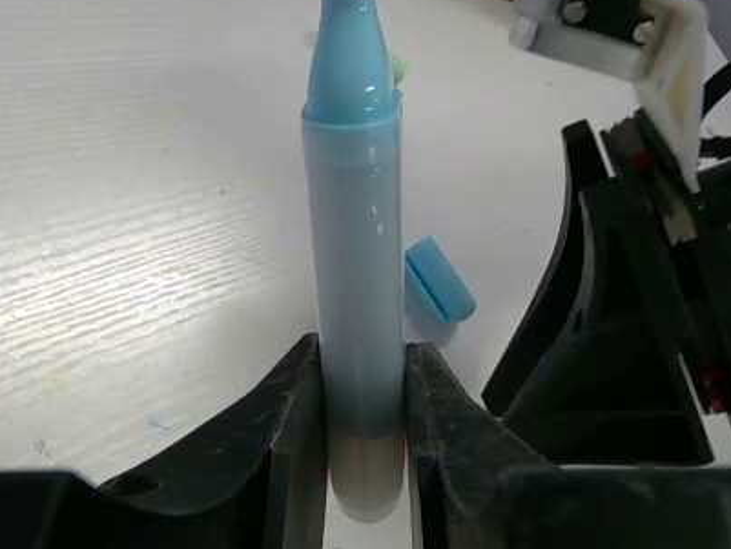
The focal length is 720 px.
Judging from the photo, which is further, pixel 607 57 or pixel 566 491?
pixel 607 57

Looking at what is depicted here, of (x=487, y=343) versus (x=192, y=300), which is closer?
(x=192, y=300)

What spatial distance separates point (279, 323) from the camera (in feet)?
0.919

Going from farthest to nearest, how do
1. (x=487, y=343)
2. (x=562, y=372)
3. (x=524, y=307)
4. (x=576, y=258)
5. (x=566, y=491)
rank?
(x=524, y=307)
(x=487, y=343)
(x=576, y=258)
(x=562, y=372)
(x=566, y=491)

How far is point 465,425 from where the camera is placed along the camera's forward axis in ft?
0.311

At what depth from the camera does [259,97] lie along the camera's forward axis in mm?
324

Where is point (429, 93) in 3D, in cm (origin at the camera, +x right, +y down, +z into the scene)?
(3.5, -9.9, 39.2)

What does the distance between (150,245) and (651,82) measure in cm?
17.9

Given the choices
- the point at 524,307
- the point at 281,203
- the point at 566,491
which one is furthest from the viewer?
the point at 524,307

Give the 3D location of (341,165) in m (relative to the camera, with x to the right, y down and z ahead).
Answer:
(-0.003, -0.015, 0.099)

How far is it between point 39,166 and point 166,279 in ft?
0.194

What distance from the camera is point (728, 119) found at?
60.3 centimetres

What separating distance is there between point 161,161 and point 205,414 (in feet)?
0.334

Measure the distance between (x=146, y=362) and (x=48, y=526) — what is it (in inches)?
8.69

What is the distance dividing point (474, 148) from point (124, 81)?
0.188 metres

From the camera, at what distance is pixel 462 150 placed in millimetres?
386

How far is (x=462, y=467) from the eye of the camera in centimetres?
8.0

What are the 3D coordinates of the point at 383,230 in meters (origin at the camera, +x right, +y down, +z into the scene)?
(0.003, -0.006, 0.106)

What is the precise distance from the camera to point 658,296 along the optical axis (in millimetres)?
197

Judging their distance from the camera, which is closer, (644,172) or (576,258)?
(644,172)

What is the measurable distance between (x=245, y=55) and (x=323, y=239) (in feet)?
0.814

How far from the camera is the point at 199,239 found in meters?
0.277

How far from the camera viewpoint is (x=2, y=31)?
0.270 metres
